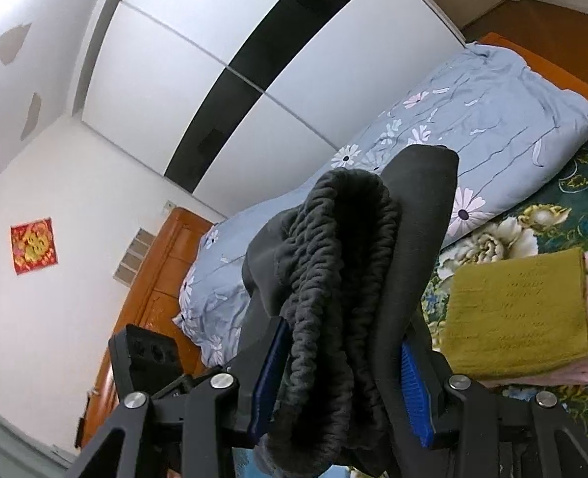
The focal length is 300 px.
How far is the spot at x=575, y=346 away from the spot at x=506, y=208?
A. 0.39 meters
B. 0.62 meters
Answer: A.
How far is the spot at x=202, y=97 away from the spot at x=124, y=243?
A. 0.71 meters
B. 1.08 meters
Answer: B.
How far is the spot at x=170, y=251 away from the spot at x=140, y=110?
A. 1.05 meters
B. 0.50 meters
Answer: A.
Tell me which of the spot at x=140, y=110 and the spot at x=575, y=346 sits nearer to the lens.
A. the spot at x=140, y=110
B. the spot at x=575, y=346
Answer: B.
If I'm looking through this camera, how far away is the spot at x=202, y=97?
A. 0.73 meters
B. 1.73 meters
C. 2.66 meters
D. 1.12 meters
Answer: B.
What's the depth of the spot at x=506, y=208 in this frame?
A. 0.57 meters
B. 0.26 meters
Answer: A.
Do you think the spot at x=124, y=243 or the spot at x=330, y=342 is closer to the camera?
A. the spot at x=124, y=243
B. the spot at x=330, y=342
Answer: B.
